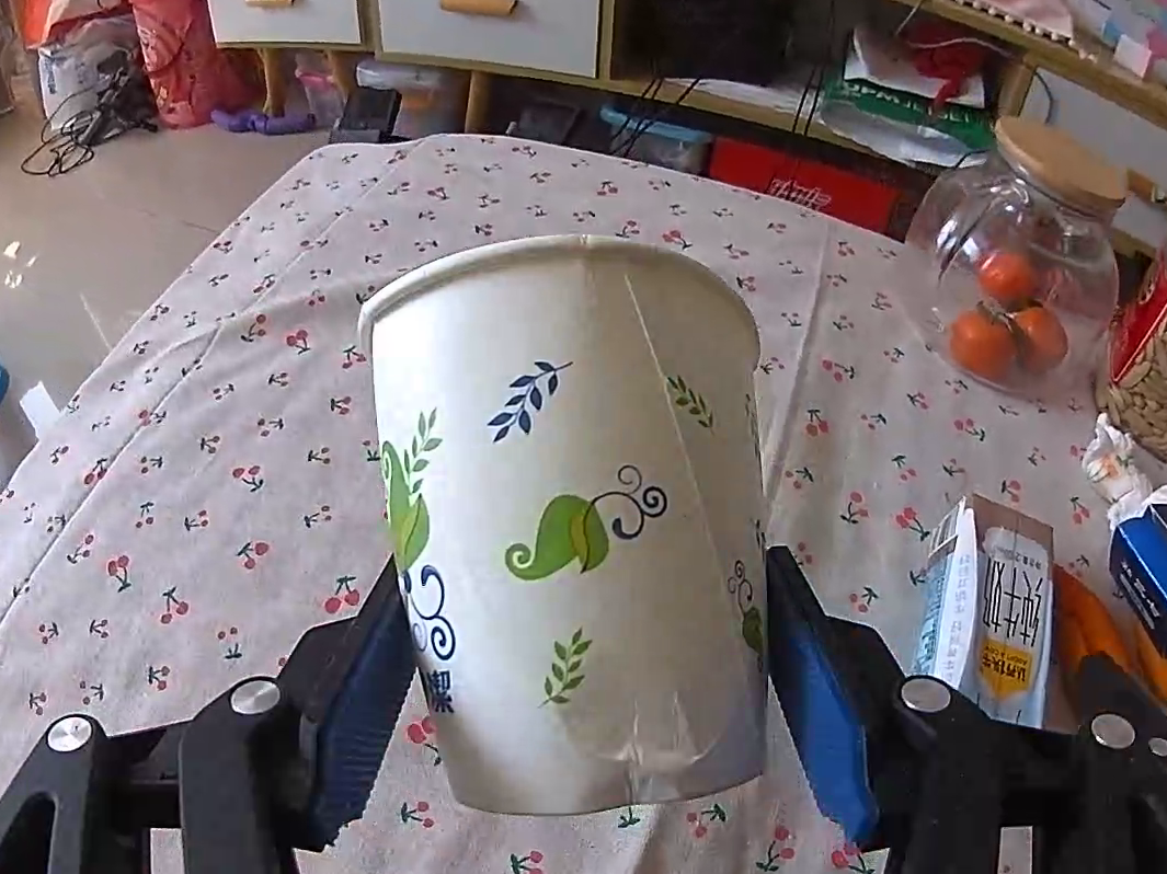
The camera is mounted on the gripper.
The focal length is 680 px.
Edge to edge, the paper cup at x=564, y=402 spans 2 in.
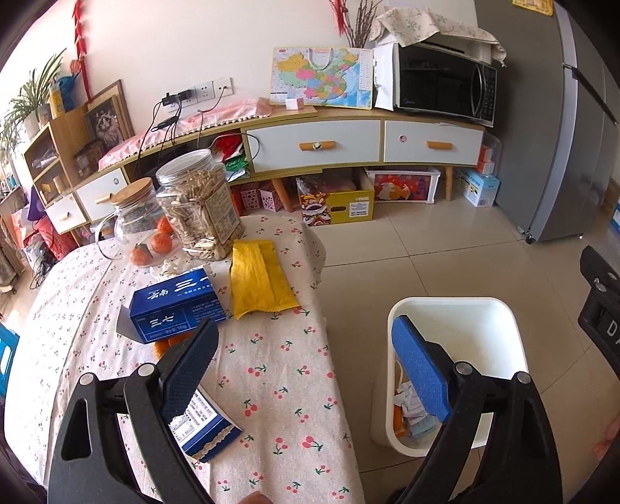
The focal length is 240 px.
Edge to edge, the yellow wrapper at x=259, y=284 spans 3 in.
